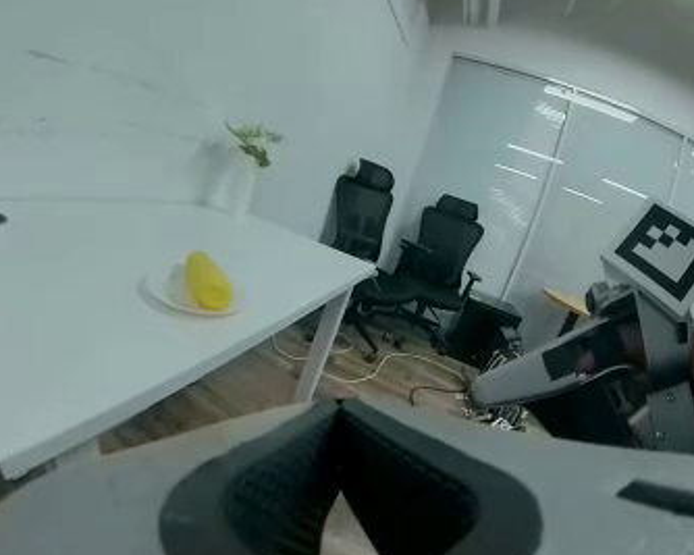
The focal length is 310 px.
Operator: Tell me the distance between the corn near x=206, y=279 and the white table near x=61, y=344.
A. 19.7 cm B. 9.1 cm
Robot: A
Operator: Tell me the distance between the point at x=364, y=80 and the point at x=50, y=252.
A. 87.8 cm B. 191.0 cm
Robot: B
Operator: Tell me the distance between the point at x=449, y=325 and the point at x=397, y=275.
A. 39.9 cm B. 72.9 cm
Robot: B
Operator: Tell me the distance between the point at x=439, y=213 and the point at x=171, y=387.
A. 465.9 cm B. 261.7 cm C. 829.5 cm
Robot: B
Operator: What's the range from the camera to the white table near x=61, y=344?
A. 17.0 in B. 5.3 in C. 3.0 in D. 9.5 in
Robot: D
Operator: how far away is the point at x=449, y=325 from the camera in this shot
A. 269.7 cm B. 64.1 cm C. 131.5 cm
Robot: A
